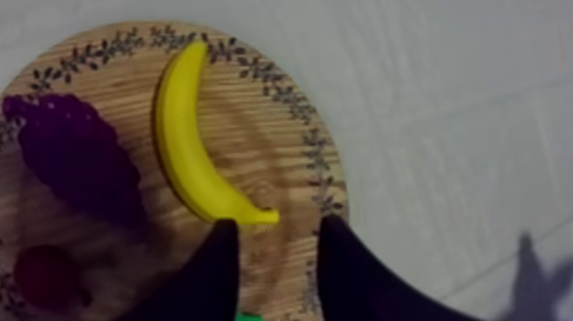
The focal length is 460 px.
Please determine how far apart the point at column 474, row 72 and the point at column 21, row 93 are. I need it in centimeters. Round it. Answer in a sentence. In the real scene, the point at column 474, row 72 and the point at column 21, row 93 are separated by 47 cm, point to point.
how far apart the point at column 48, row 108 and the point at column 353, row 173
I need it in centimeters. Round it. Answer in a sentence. The distance separating the point at column 48, row 108 and the point at column 353, row 173 is roughly 27 cm.
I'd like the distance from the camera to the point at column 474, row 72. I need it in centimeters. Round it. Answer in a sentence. In this image, the depth of the point at column 474, row 72 is roughly 49 cm.
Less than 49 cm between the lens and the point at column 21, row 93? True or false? True
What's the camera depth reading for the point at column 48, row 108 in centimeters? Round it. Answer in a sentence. By my estimate, the point at column 48, row 108 is 30 cm from the camera.
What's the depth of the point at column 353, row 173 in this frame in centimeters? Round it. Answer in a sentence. The point at column 353, row 173 appears at a camera distance of 42 cm.
